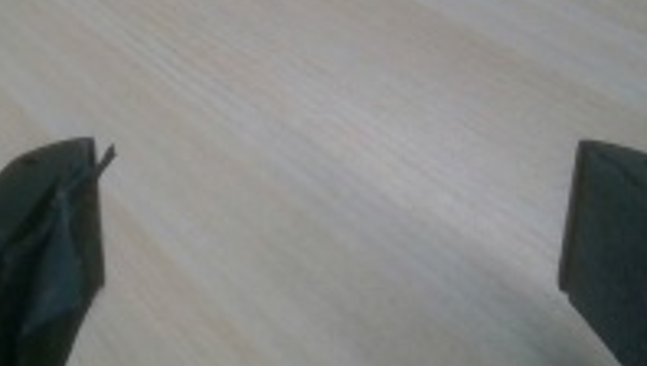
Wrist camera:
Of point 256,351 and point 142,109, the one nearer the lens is point 256,351.
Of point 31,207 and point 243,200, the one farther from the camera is point 243,200.
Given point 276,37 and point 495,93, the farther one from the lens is point 276,37.
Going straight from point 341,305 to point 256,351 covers 0.02 m.
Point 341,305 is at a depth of 0.14 m.
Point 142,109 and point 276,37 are 0.04 m apart.
